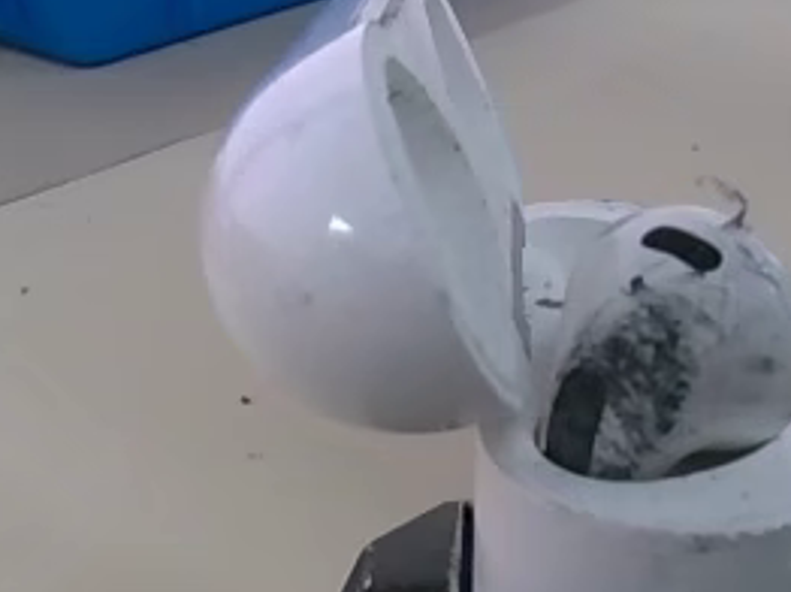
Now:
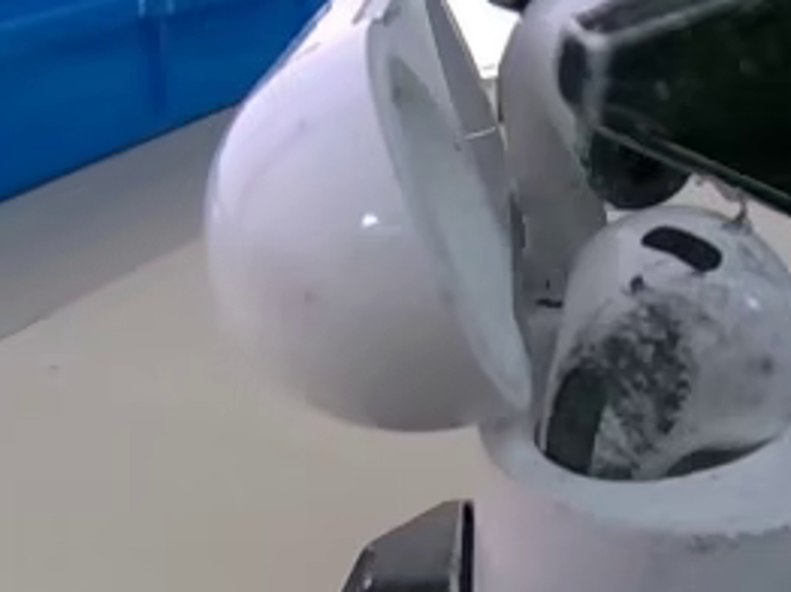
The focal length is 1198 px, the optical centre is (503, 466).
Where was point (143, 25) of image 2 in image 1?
out of view
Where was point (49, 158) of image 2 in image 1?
out of view
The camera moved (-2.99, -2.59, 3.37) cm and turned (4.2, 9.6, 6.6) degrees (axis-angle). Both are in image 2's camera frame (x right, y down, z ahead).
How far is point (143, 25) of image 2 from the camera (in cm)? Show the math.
In image 1: out of view, so can't triangulate
Depth by eye ≈ 46.5 cm
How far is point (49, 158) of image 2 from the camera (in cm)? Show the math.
In image 1: out of view, so can't triangulate
Depth by eye ≈ 42.9 cm
